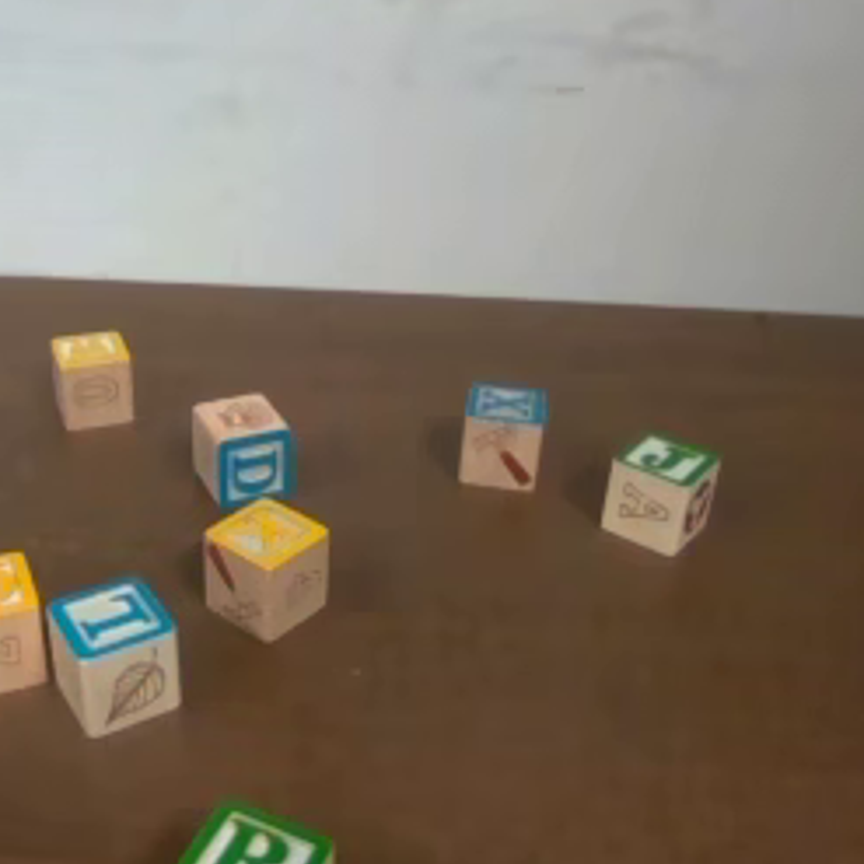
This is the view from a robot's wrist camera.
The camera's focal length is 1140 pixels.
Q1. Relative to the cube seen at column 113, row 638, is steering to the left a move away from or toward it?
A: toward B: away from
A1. A: toward

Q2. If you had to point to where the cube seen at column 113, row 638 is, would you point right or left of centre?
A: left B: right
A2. A: left

